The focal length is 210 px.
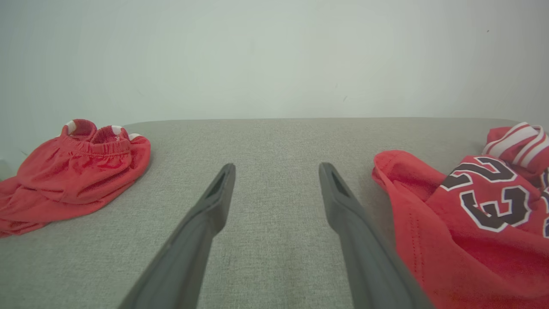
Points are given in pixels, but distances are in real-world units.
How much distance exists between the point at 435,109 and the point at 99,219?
2.877 ft

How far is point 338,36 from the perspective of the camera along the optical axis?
54.0 centimetres

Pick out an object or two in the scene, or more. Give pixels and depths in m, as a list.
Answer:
- jersey (472, 240): 0.178 m

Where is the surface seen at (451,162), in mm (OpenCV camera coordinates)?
(267, -3, 304)

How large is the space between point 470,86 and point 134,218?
0.922 meters

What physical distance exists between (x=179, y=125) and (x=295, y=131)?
251 millimetres

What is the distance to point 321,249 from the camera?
0.642 feet

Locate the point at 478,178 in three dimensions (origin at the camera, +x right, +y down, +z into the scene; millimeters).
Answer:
(209, 14, 203)

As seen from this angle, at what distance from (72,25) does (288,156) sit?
2.183 feet

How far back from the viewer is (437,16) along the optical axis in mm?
520

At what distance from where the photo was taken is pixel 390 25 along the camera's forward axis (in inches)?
20.85

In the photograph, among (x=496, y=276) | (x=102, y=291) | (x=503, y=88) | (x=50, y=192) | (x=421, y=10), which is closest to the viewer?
(x=496, y=276)

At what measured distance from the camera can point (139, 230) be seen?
21.2cm

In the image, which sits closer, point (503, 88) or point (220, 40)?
point (220, 40)

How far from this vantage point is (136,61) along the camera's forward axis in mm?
546

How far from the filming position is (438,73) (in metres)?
0.599

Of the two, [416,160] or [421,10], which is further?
[421,10]

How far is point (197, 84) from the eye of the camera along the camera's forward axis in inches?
23.09
